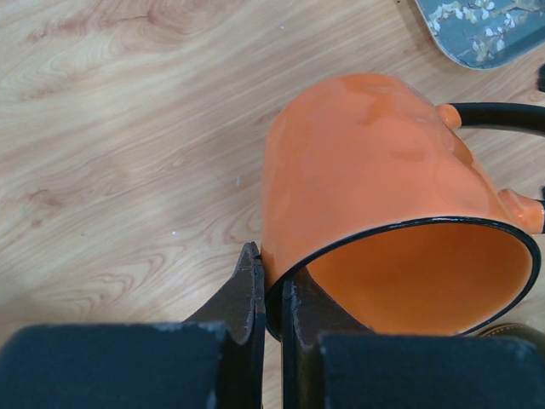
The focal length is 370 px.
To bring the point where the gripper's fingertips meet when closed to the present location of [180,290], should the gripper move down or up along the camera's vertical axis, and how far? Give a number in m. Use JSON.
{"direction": "down", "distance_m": 0.049}

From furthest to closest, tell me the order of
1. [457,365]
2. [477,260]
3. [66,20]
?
[66,20]
[477,260]
[457,365]

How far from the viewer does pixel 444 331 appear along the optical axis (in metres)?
0.14

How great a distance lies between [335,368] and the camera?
0.03 metres

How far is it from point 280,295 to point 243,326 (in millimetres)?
23

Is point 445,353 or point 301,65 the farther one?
point 301,65

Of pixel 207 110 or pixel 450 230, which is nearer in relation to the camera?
pixel 450 230

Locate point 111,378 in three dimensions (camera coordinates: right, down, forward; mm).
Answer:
(-14, 15, 31)

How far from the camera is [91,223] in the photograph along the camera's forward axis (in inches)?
11.12

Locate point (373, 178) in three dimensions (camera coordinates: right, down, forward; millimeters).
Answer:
(29, -7, 104)

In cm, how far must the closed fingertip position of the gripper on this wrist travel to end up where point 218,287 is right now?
15.8

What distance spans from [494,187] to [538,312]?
28.7 centimetres

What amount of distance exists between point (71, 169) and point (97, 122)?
0.04m

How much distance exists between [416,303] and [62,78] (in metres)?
0.28

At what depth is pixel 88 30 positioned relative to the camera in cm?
27.6

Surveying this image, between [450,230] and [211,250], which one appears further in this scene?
[211,250]

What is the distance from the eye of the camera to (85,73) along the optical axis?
27.7 centimetres

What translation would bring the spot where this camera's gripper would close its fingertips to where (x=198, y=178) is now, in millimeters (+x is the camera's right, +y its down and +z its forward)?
(-58, -39, 139)

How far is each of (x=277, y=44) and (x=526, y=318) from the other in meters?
0.32

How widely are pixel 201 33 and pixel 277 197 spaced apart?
213mm

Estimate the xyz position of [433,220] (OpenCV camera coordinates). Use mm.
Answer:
(41, 4, 92)

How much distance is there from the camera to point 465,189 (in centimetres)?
10.0

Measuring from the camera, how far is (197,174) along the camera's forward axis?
11.34 inches

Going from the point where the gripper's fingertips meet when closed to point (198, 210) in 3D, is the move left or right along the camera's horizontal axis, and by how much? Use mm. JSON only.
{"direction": "left", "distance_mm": 59}

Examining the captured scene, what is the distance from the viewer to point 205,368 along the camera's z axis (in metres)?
0.03

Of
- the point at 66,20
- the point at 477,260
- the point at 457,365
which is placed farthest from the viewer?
the point at 66,20

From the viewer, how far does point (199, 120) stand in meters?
0.29
